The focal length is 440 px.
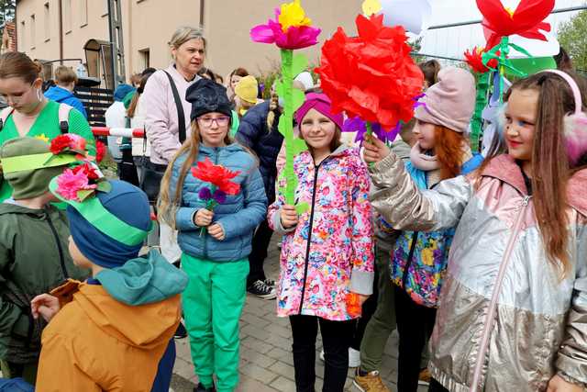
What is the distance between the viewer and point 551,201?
1.41 meters

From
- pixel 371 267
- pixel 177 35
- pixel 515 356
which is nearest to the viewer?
pixel 515 356

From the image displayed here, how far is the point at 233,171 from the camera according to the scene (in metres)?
2.56

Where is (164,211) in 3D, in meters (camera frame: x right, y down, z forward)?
(-0.77, 0.09, 2.60)

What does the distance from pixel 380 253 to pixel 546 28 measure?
152 centimetres

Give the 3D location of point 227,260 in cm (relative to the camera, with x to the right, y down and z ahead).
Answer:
(-39, 37, 254)

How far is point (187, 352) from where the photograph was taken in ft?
10.3

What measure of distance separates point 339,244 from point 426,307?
1.85ft

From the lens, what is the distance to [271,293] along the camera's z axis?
4180 millimetres

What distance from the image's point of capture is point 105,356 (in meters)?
1.32

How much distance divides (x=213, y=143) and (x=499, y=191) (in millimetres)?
1629

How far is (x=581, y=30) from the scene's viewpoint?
4660mm

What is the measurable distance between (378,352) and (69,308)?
1.92 meters

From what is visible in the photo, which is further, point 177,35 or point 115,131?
point 115,131

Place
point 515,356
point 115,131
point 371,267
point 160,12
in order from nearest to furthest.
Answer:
point 515,356 < point 371,267 < point 115,131 < point 160,12

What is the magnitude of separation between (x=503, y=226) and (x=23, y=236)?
190cm

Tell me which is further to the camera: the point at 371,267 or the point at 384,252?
the point at 384,252

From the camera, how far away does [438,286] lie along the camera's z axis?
7.12 ft

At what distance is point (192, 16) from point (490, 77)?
10.6 m

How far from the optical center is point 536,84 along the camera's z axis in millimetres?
1476

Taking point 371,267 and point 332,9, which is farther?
point 332,9

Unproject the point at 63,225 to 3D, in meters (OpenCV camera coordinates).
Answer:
(-1.06, 0.14, 2.02)

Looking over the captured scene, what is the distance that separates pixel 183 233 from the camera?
2.58 meters
